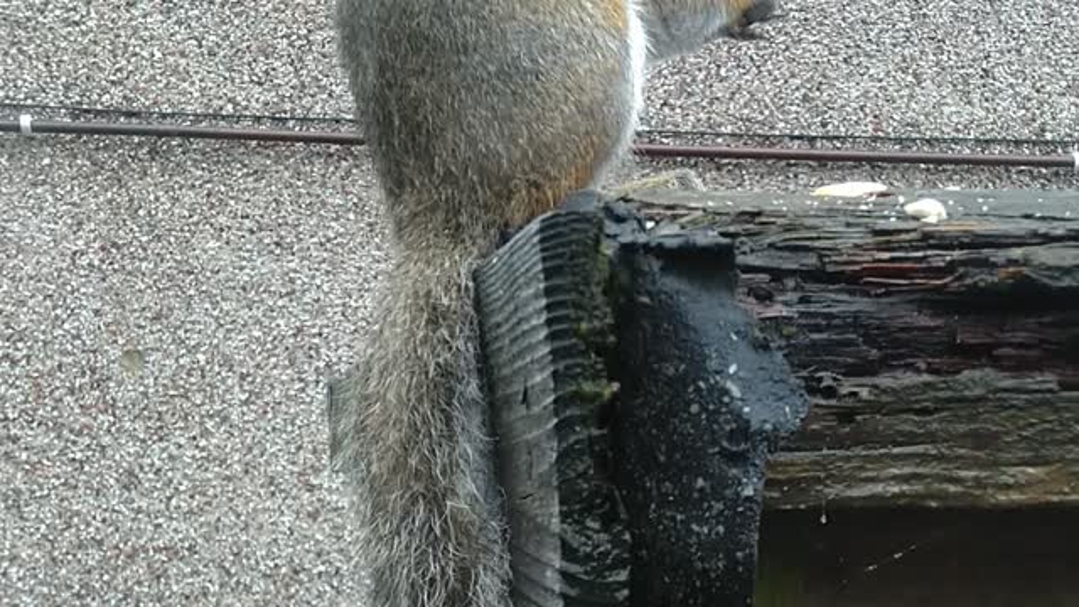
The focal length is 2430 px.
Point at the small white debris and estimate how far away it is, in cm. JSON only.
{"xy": [852, 189], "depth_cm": 74.5}
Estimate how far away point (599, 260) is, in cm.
59.7
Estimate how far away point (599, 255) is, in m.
0.597
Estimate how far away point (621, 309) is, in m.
0.585
